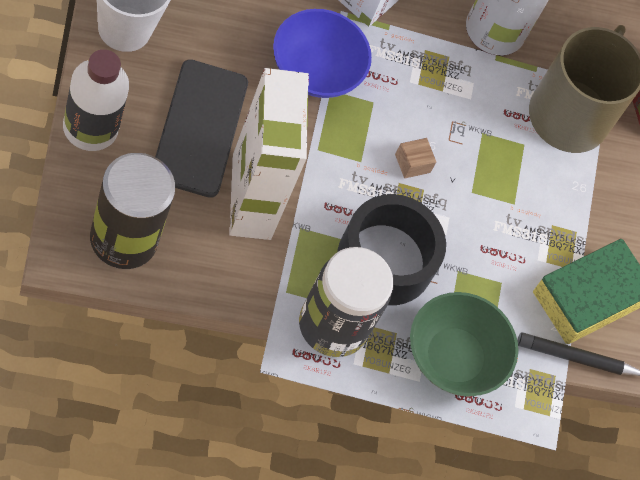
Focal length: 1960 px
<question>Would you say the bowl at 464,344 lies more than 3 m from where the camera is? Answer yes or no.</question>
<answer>no</answer>
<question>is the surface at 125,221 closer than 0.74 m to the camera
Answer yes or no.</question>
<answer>no</answer>
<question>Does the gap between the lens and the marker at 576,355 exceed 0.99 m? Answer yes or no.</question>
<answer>yes</answer>
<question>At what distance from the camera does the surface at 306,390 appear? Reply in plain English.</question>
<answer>Relative to the camera, the surface at 306,390 sits at a depth of 2.74 m.</answer>
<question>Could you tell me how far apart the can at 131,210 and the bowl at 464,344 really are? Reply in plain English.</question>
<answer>distance from the can at 131,210 to the bowl at 464,344 is roughly 0.37 m</answer>
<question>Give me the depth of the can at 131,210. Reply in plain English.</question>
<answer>From the lens, the can at 131,210 is about 1.77 m away.</answer>
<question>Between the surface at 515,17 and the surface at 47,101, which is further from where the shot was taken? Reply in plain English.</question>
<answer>Looking at the surface at 47,101 and the surface at 515,17, the one further back is the surface at 47,101.</answer>
